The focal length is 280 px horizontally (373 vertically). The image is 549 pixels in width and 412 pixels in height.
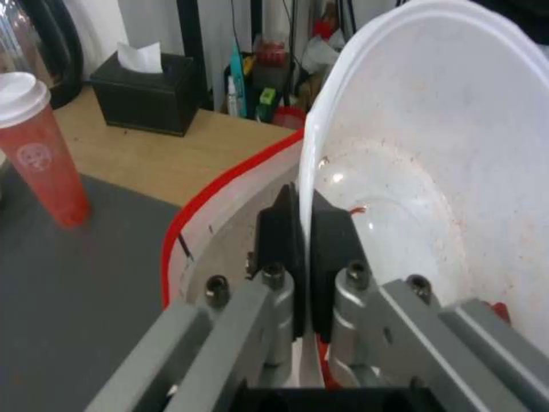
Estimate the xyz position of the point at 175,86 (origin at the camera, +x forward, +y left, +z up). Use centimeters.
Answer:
(60.9, 22.1, 19.6)

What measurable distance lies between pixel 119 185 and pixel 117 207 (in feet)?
0.170

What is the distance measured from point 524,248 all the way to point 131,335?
0.446 m

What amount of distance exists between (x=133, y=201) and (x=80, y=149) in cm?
20.6

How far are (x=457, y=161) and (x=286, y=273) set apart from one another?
0.164 m

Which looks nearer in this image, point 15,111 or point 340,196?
point 340,196

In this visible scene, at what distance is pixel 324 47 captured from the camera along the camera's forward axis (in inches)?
74.46

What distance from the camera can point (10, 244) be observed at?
0.479m

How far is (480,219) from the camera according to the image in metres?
0.191

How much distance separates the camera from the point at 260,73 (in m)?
1.154

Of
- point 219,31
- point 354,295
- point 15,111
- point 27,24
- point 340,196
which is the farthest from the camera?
point 219,31

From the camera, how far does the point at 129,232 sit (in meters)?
0.502

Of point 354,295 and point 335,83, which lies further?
point 335,83

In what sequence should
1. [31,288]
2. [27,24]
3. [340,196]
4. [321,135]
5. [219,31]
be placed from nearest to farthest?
[321,135] < [340,196] < [31,288] < [27,24] < [219,31]

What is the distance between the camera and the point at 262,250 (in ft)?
0.327

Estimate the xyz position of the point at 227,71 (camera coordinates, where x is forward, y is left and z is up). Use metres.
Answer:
(1.078, 0.187, 0.391)

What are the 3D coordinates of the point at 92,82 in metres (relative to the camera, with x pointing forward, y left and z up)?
(0.614, 0.409, 0.206)

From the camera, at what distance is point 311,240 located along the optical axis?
10.6cm

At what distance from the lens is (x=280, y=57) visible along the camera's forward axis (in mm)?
1148

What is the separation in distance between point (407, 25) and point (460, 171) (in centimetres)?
9.4

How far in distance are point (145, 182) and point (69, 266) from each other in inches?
7.06

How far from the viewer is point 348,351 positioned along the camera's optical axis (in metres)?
0.089

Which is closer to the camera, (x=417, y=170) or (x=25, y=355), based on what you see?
(x=417, y=170)
